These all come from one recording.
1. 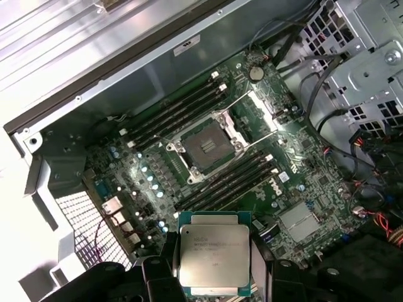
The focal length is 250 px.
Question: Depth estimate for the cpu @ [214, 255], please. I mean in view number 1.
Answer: 5.8 in

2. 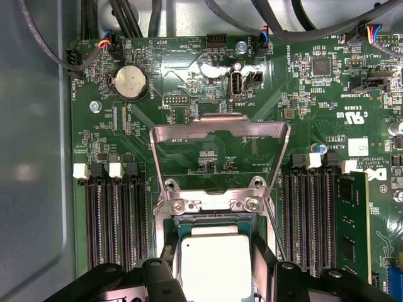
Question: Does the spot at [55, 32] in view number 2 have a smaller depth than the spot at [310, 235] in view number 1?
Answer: Yep

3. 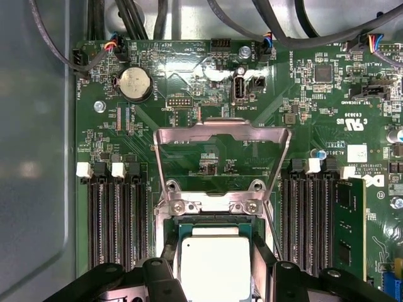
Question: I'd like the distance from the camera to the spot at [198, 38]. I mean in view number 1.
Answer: 9.6 in

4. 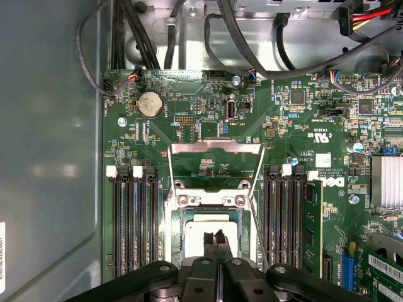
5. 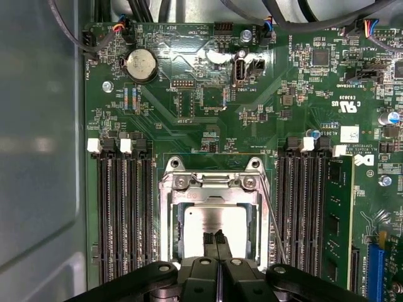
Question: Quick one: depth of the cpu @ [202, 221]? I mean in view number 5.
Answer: 6.6 in

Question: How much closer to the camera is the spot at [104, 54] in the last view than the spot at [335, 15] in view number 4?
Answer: 2.1 in

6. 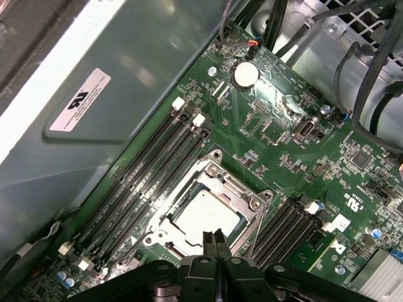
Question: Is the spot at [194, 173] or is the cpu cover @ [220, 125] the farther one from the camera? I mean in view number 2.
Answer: The spot at [194, 173]

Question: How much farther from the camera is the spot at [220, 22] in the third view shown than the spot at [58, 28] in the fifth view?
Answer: 1.4 in

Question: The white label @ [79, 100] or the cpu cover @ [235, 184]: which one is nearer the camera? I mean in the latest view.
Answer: The white label

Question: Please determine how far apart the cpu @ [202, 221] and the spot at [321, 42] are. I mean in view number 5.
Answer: 5.8 in

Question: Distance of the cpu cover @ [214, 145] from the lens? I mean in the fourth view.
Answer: 8.0 in

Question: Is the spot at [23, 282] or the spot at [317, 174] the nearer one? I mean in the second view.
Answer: The spot at [23, 282]

